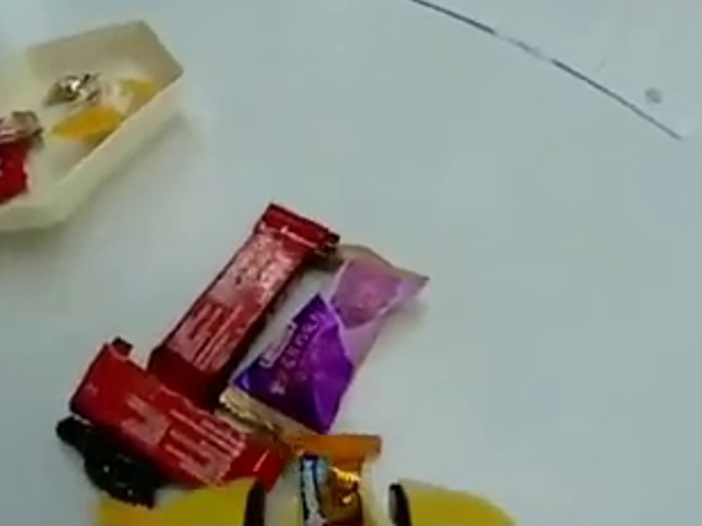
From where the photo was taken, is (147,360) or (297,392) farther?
(147,360)

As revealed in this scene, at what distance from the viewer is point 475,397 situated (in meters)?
0.17

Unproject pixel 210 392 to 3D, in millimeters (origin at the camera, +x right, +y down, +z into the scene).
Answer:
(-51, 48, 167)

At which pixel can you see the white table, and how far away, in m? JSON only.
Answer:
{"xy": [637, 294], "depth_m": 0.200}

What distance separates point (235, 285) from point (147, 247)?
6.1 centimetres

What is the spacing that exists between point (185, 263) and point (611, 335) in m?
0.20

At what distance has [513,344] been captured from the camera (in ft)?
0.61

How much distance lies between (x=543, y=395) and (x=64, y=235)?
244mm

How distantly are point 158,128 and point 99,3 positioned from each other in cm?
31.9

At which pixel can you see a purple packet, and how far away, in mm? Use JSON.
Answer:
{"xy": [322, 338], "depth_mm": 171}

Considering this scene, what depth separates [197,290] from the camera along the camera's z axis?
0.20 m

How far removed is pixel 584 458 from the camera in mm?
157

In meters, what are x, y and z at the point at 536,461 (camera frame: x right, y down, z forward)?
(0.069, 0.073, 0.158)

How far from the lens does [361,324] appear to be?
0.18 metres

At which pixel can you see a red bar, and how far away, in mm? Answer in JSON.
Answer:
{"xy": [235, 288], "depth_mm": 190}

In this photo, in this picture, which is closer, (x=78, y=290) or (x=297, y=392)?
(x=297, y=392)

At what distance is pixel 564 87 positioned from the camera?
0.30m

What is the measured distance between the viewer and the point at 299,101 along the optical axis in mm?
286

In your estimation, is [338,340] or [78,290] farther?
[78,290]

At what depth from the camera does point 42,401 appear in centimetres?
16.9

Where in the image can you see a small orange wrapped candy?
(331,495)

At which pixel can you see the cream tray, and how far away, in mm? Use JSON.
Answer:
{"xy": [119, 146], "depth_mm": 233}
